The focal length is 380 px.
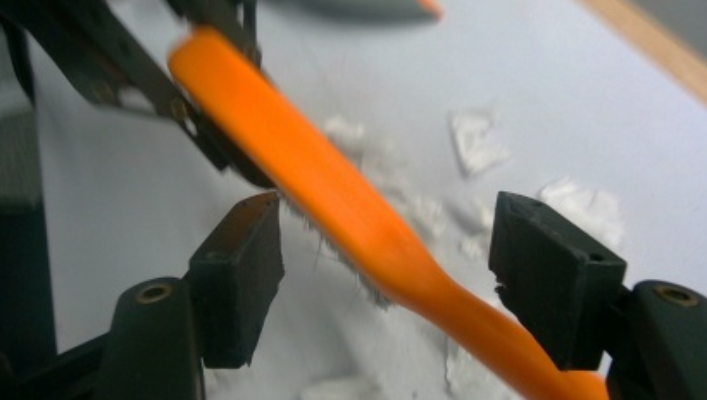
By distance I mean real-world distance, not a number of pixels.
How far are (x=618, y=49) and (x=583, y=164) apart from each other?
0.162m

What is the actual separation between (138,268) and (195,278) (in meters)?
0.169

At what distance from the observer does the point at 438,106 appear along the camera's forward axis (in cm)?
29.2

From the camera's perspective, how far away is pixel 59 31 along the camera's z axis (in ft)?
0.365

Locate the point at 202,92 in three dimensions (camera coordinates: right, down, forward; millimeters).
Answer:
(-47, -34, 117)

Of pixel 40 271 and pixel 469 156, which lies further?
pixel 469 156

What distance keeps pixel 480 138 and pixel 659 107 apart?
0.172 m

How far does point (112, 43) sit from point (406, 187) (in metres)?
0.177

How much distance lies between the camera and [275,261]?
3.71 inches

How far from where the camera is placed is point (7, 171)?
22.8 cm

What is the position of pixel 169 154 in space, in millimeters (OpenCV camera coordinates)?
(-122, -30, 246)

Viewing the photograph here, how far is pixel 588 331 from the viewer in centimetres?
7.1

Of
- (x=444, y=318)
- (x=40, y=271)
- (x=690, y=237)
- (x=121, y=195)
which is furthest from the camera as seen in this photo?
(x=690, y=237)

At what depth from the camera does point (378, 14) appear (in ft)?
1.120

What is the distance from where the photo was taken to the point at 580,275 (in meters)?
0.069

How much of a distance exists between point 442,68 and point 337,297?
0.701 ft

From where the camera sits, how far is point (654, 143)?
292 millimetres

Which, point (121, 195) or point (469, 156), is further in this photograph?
point (469, 156)

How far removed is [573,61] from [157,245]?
1.201 feet

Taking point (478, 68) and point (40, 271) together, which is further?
point (478, 68)

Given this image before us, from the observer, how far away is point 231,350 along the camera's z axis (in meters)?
0.070

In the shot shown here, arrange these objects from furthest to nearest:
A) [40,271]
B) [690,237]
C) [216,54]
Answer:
[690,237] → [40,271] → [216,54]

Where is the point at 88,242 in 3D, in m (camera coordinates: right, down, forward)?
(-0.151, 0.024, 0.211)
